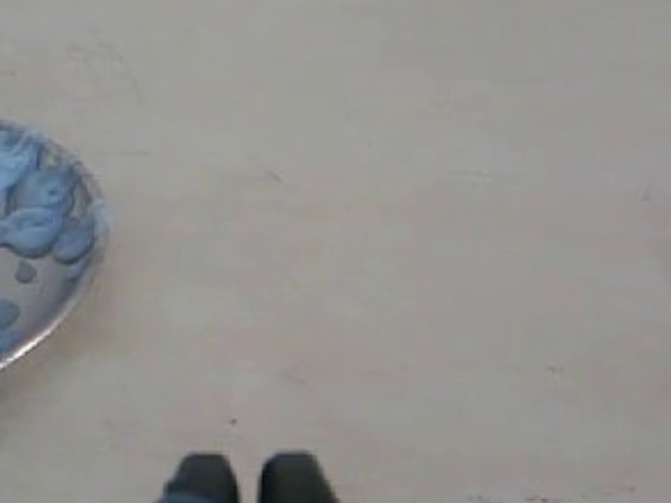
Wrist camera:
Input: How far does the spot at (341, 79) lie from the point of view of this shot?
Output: I'd estimate 0.579 m.
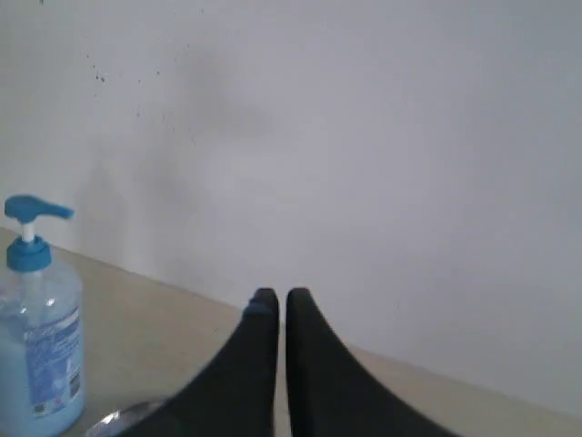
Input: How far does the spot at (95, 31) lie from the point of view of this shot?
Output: I'd estimate 0.625 m.
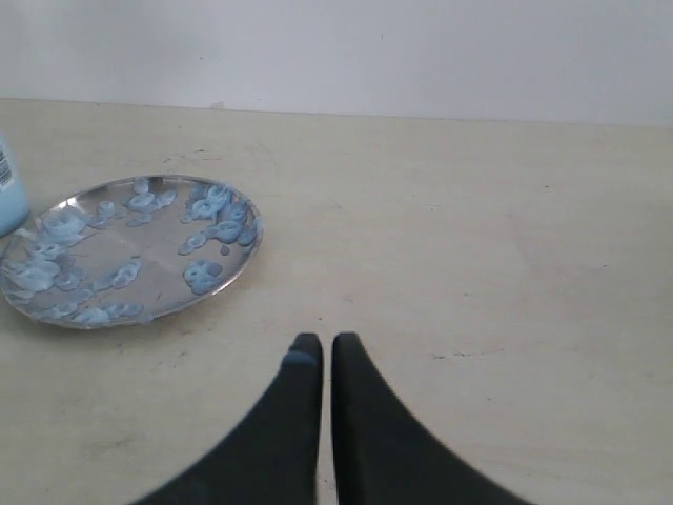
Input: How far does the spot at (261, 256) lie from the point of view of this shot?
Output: I'd estimate 0.442 m.
